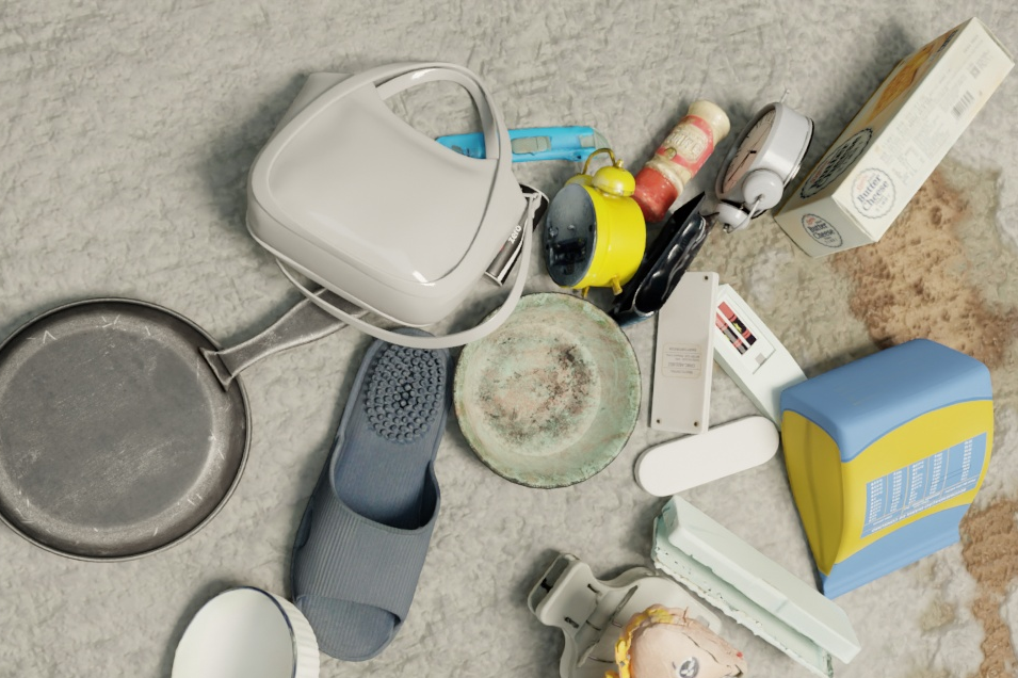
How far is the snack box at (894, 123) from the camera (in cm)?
84.4
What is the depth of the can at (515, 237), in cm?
78.9
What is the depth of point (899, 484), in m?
0.81
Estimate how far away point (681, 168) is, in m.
0.80
